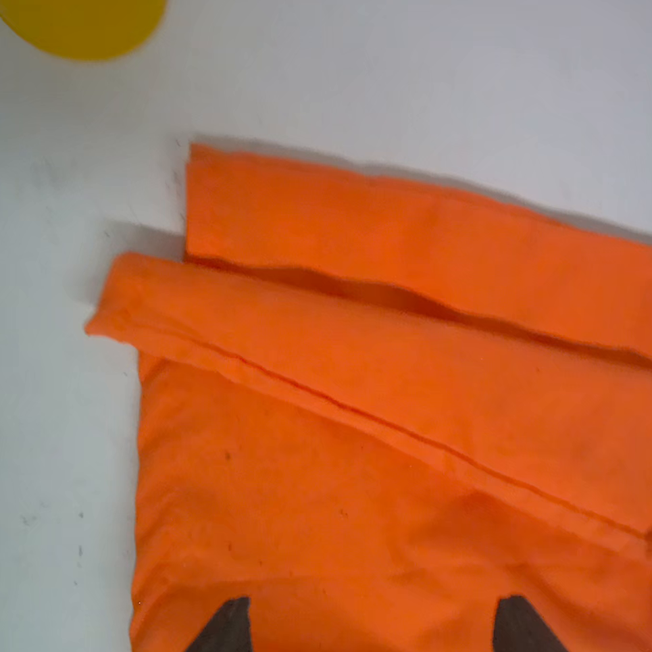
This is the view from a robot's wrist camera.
Does the yellow cup lie on the left-hand or right-hand side of the gripper?
Answer: Relative to my fingers, the yellow cup is on my left.
From what the wrist cam shows, up or down to be dead-on the yellow cup?
Answer: Aiming the end effector at the yellow cup requires, in the camera image, a move up.
Approach-axis distance from fingertips to the yellow cup, please. Answer in millimeters. Roughly is fine.
Answer: The fingertips would come level with the yellow cup after a forward move of 201mm.
